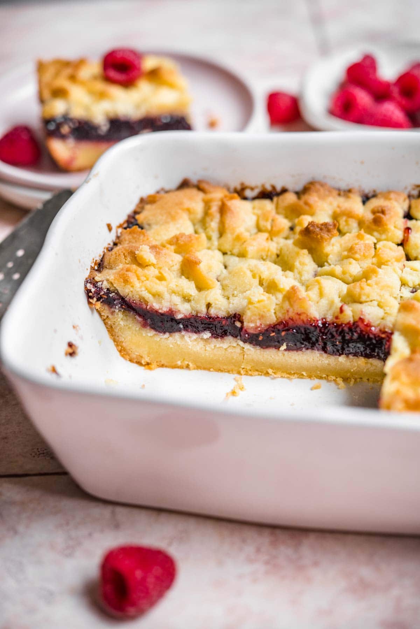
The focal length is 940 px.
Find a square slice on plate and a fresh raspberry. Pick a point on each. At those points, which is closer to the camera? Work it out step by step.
Square slice on plate: pixel (108, 103), depth ≈ 41.9 cm
Fresh raspberry: pixel (134, 579), depth ≈ 25.3 cm
Depths: 25.3 < 41.9
Closer: fresh raspberry
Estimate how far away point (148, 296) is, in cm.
31.2
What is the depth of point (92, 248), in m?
0.32
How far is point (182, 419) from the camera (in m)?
0.25
